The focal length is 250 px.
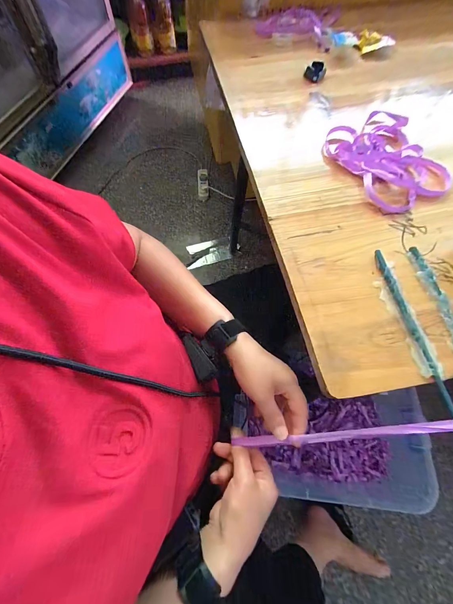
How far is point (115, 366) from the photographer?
0.196 m

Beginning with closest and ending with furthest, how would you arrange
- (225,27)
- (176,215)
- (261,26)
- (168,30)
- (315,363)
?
(315,363) < (261,26) < (225,27) < (176,215) < (168,30)

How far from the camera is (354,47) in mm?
525

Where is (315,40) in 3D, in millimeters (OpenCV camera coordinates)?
(185, -558, 538)

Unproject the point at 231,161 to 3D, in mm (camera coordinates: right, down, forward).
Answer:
(13, -687, 1213)

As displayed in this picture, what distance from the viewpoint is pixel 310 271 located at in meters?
0.325

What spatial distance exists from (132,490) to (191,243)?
1.145 metres

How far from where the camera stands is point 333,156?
15.95 inches

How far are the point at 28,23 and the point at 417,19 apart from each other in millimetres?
1498

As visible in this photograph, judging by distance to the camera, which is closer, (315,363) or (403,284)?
(315,363)

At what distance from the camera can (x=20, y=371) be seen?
14.2 centimetres

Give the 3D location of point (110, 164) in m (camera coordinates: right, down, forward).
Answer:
(-0.686, -0.802, 1.389)

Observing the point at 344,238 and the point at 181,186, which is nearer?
the point at 344,238

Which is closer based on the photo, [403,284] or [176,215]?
[403,284]

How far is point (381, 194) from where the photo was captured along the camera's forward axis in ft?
1.252

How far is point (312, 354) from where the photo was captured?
295 millimetres

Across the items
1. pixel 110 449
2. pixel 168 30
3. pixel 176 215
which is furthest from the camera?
pixel 168 30

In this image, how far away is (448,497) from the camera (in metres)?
0.924

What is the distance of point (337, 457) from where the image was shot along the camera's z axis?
0.718m

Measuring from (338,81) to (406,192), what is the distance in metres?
0.303

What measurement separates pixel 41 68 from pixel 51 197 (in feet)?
5.508

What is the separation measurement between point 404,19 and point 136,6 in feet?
6.086

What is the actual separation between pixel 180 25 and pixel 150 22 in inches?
8.07
